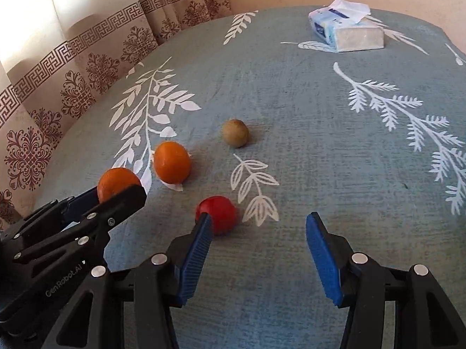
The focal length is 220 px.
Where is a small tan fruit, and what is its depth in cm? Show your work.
Position in the image: (235, 130)
Edges: (235, 119), (235, 147)
Size in the image = 147 - 119 = 28 px
True size ≈ 2.6 cm
Distance = focal length · true size / size in the image = 220 · 2.6 / 28 = 20.4 cm
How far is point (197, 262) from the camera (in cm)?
8.7
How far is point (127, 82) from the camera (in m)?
0.391
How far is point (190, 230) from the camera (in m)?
0.159
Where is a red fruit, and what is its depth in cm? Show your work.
Position in the image: (223, 214)
Edges: (201, 201), (234, 226)
Size in the image = √((234 - 201)² + (226 - 201)²) = 41 px
True size ≈ 2.9 cm
Distance = focal length · true size / size in the image = 220 · 2.9 / 41 = 15.6 cm
